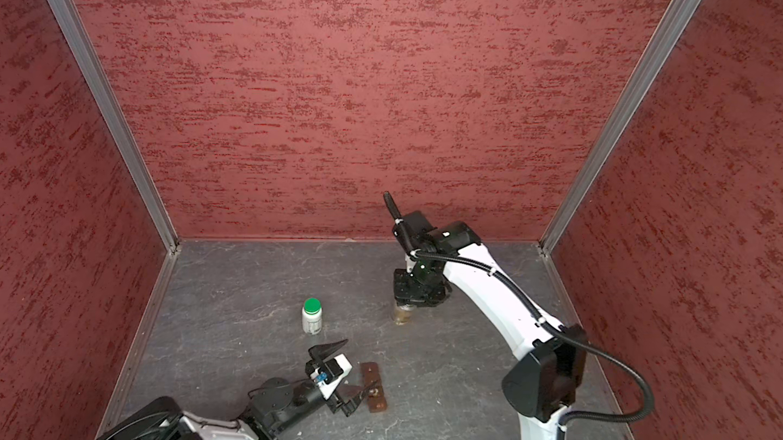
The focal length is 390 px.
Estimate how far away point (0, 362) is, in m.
0.651
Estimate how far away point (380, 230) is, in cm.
124.0
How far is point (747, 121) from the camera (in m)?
0.655
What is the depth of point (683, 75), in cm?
77.7
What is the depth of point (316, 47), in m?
0.824
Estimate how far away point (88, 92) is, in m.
0.875
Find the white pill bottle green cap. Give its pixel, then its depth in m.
(312, 310), 0.957 m
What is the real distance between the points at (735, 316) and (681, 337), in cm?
12.1
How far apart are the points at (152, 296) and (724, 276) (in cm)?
132.5
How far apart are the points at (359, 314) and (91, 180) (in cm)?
71.2
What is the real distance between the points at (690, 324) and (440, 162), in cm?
63.9
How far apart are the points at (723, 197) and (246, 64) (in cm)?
94.9
